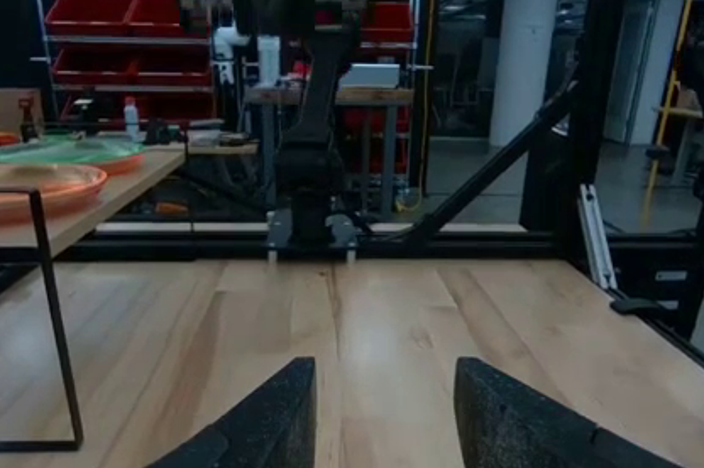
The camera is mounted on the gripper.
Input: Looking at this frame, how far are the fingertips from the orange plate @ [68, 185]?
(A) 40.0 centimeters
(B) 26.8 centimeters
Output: A
